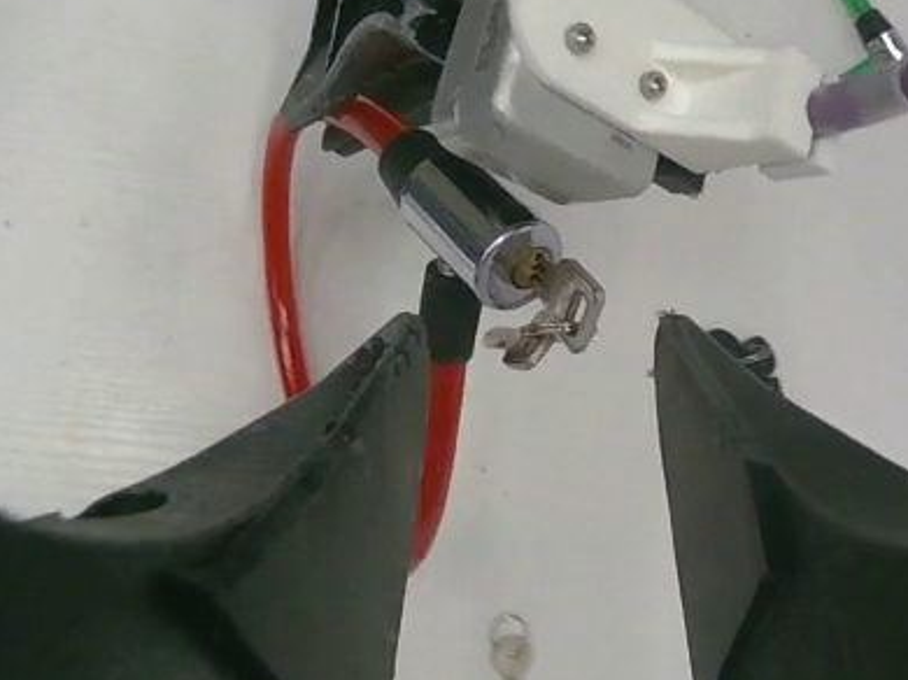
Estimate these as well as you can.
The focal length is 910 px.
1. How far must I push the gripper forward so the fingertips line up with the silver key located at [511, 641]? Reply in plain English.
3.7 cm forward.
2. is the gripper right of the silver key located at [511, 641]
yes
